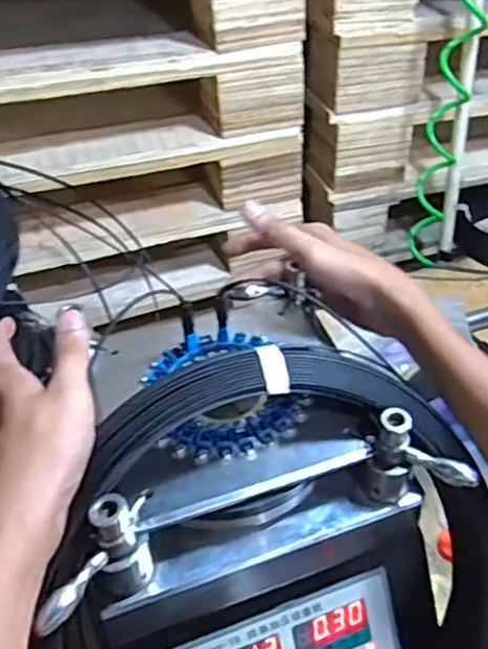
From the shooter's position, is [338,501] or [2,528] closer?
[2,528]

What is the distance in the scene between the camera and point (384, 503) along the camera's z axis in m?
0.46

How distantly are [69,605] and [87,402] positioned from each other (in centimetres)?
10.7

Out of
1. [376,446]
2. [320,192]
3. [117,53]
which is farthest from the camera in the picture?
[320,192]

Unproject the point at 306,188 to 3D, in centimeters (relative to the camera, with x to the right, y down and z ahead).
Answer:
(10.2, -22.1, 107.7)

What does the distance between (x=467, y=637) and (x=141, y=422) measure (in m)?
0.28

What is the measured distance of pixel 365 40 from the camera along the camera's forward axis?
875 mm

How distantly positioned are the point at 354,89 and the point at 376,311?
52.7 cm

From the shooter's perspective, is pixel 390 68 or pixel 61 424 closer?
pixel 61 424

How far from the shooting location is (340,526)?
1.467 ft

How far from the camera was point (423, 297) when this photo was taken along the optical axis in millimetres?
463

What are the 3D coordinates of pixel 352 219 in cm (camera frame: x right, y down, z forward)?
(17.2, -16.6, 104.9)

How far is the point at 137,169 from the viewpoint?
2.945 ft

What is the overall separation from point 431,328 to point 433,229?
709 millimetres

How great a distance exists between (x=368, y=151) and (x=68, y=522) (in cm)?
75.2

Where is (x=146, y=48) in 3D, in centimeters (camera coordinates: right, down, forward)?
(-11.8, -34.2, 83.9)

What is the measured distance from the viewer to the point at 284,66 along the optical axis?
34.10 inches

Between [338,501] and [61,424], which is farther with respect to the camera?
[338,501]

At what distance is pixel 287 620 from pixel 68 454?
0.19m

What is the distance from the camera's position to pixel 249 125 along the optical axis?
915 millimetres

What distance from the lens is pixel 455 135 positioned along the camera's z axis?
0.94 m

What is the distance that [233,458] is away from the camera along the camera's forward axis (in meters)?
0.44

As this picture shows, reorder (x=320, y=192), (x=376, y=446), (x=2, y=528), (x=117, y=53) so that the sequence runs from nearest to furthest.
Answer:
(x=2, y=528) < (x=376, y=446) < (x=117, y=53) < (x=320, y=192)
